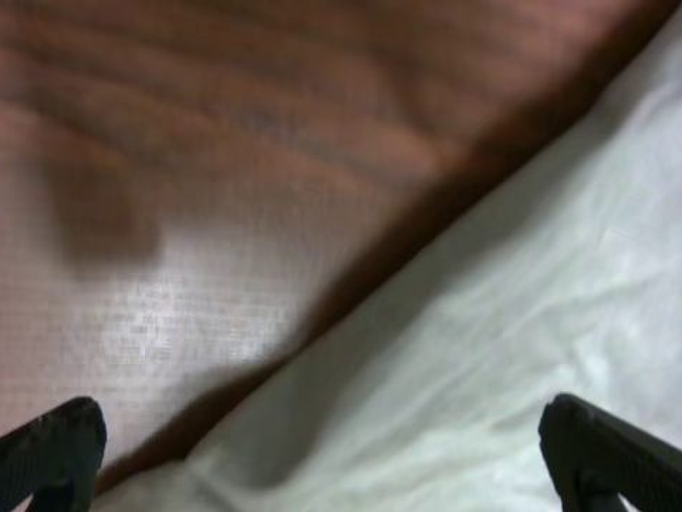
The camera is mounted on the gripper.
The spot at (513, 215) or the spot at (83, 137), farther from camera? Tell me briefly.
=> I think the spot at (513, 215).
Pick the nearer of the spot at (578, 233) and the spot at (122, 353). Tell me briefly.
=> I'd say the spot at (122, 353).
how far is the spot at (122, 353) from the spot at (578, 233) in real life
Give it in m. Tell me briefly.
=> roughly 0.162 meters
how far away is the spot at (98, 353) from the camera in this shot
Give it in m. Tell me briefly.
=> Roughly 0.142 meters from the viewpoint.
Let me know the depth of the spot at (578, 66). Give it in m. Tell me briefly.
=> It's roughly 0.154 meters from the lens.
